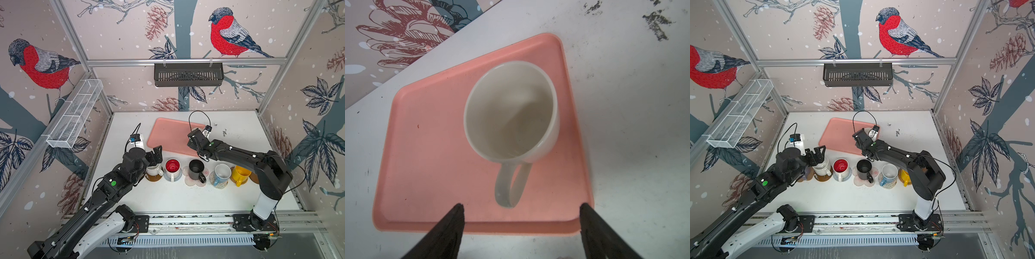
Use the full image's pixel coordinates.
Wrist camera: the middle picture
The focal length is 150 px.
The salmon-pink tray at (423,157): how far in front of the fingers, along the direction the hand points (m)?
0.162 m
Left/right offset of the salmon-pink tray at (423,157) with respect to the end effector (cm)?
18.4 cm to the left
